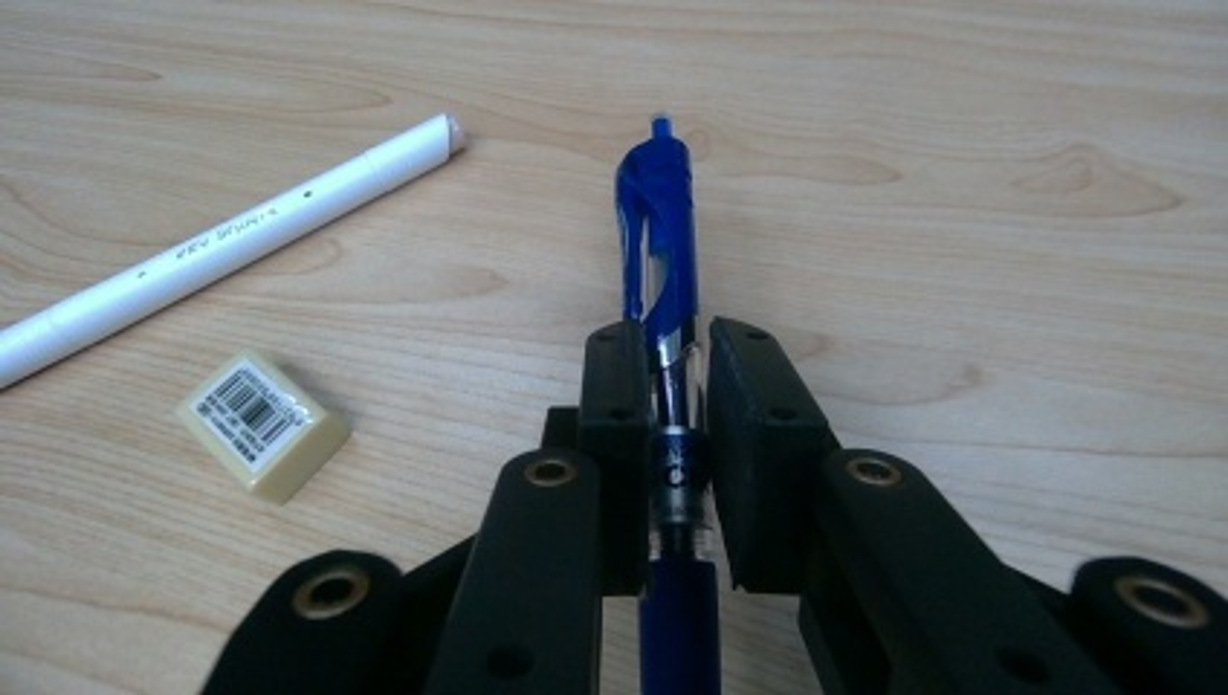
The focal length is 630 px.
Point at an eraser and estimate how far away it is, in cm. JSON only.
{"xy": [262, 427], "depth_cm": 13.8}
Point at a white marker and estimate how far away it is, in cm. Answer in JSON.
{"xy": [152, 285], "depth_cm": 16.8}
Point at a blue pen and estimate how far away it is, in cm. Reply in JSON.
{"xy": [679, 629], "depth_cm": 8.6}
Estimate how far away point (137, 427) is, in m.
0.157
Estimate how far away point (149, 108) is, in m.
0.225
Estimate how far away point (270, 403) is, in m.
0.141
